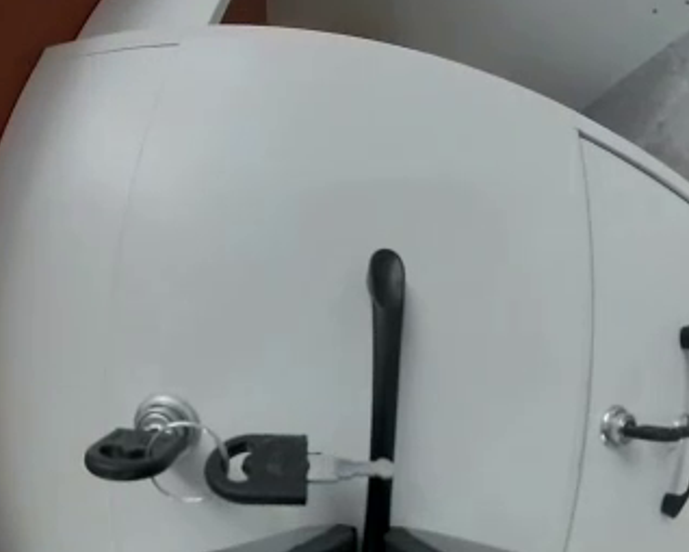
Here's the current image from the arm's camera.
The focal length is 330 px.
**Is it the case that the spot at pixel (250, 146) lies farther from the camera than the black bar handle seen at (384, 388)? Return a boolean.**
true

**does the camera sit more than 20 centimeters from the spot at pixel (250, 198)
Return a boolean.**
false

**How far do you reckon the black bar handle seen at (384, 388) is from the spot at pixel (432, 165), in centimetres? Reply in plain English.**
A string stretched from the black bar handle seen at (384, 388) to the spot at pixel (432, 165) would measure 9.1 centimeters.

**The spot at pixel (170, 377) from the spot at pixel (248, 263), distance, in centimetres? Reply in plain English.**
A straight line from the spot at pixel (170, 377) to the spot at pixel (248, 263) would be 4.7 centimeters long.

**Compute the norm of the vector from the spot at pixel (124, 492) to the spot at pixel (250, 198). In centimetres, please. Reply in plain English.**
The distance separating the spot at pixel (124, 492) and the spot at pixel (250, 198) is roughly 11.4 centimeters.

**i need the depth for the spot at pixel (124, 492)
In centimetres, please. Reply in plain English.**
The distance from the camera to the spot at pixel (124, 492) is 8.8 centimeters.

